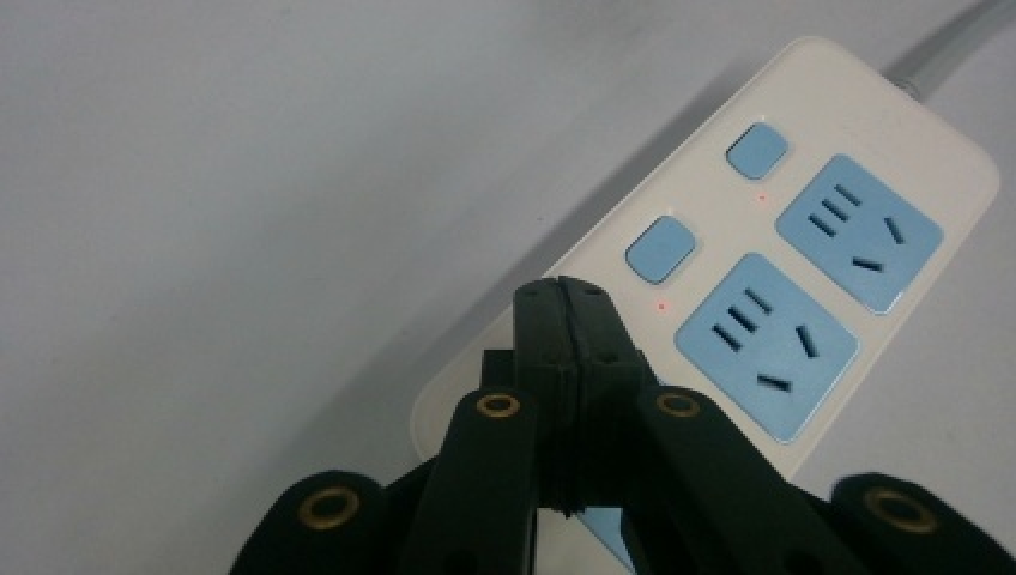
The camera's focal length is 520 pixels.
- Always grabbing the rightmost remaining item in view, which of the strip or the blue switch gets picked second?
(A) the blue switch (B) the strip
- (A) the blue switch
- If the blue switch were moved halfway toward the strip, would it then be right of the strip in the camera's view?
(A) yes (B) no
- (B) no
